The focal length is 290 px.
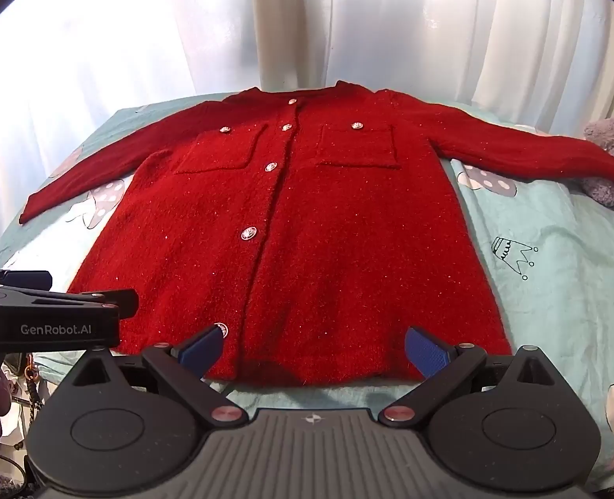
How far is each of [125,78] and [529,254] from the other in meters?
0.98

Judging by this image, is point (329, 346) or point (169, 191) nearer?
point (329, 346)

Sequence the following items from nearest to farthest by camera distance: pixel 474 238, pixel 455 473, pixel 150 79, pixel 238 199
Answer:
pixel 455 473
pixel 474 238
pixel 238 199
pixel 150 79

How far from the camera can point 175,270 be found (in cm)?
29.1

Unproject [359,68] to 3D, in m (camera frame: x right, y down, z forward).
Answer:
(0.115, -0.409, 0.561)

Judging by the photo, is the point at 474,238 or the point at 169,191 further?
the point at 169,191

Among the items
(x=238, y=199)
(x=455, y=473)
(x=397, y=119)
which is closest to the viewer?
(x=455, y=473)

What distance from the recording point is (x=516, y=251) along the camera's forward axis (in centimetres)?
27.7

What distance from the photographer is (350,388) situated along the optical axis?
20.6 cm

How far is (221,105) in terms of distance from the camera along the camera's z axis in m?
0.54

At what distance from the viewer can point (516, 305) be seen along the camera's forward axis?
0.769 feet

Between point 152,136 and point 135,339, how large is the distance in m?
0.43

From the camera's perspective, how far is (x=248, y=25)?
19.72 inches

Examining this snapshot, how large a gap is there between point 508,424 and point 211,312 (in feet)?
0.80

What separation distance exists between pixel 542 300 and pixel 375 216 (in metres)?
0.21

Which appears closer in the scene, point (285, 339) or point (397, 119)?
point (285, 339)

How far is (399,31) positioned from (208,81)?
0.47 m

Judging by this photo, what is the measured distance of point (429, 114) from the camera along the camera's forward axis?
450mm

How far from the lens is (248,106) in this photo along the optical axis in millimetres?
525

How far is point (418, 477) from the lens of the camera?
3.6 cm

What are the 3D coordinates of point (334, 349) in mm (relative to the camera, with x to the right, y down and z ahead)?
(21, 80, 223)

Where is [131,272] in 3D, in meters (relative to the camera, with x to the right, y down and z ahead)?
(-0.205, 0.025, 0.295)

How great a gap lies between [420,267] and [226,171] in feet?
0.93
